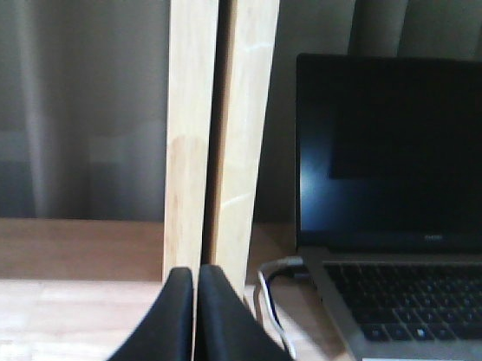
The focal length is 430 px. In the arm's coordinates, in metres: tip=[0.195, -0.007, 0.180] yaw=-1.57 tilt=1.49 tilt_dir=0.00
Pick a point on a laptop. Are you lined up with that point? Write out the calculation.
Laptop: pixel (386, 216)
Going straight down, the gripper lands: below the picture
Offset right in the picture ≈ 0.219 m
Offset up in the picture ≈ 0.306 m
Picture right, in the arm's axes = (cos(yaw), sin(yaw)) = (cos(-1.57), sin(-1.57)) = (0.001, -1.000)
Picture up, in the arm's axes = (-sin(yaw), cos(yaw)) = (1.000, 0.001)
Move = offset right * picture right + offset up * picture up = 0.219 * (0.001, -1.000) + 0.306 * (1.000, 0.001) = (0.306, -0.219) m
Goal = tip + move = (0.195, -0.007) + (0.306, -0.219) = (0.501, -0.226) m
Length of the move = sqrt(0.306^2 + (-0.219)^2) = 0.376 m
Lined up (within 0.02 m)? 0.376 >= 0.02, so no
